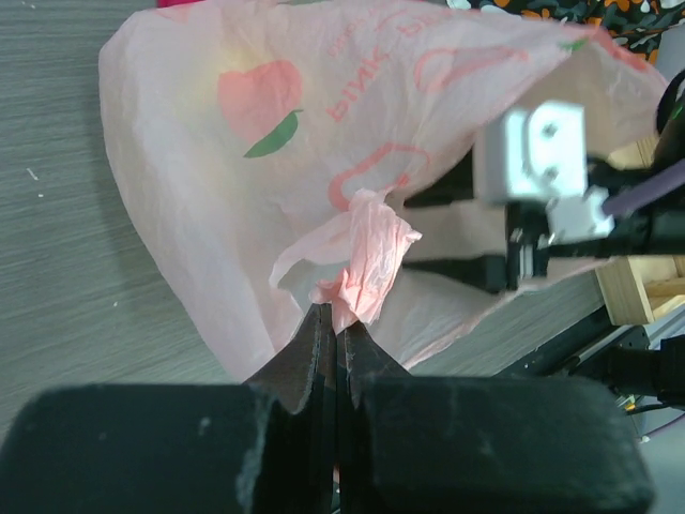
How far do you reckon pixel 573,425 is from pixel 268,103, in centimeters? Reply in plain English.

In the real scene, pixel 573,425 and pixel 268,103 are separated by 34.4 centimeters, point to point.

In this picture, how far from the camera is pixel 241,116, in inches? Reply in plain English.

Pixel 241,116 lies at roughly 13.3 inches from the camera.

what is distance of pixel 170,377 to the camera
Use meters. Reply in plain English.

From the viewpoint of this photo, pixel 170,377 is 0.345 meters away.

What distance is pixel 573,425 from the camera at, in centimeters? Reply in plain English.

Pixel 573,425 appears at a camera distance of 3.2 centimeters.

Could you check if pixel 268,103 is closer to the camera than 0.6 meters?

Yep.

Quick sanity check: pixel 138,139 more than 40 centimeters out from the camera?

Nope.

